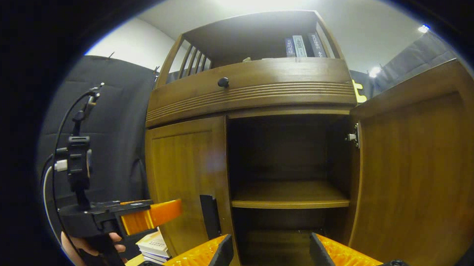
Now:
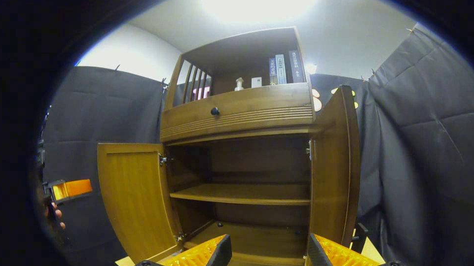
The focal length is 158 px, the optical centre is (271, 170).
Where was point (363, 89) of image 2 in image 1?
[369, 83]
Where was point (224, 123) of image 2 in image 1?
[234, 98]
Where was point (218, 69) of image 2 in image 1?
[219, 52]
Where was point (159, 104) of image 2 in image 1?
[150, 93]
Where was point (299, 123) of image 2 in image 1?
[338, 102]
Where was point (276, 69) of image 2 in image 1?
[294, 49]
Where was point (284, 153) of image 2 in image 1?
[296, 145]
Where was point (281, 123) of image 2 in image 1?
[315, 100]
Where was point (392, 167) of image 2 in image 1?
hidden
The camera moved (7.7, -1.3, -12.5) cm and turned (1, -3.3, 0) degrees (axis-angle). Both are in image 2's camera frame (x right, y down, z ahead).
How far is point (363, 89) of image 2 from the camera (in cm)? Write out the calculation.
Match in image 1: (369, 83)
Lens distortion: too large to triangulate
Estimated depth ~ 102.6 cm
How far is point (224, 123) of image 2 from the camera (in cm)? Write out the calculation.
Match in image 1: (234, 98)
Lens distortion: too large to triangulate
Estimated depth ~ 43.2 cm
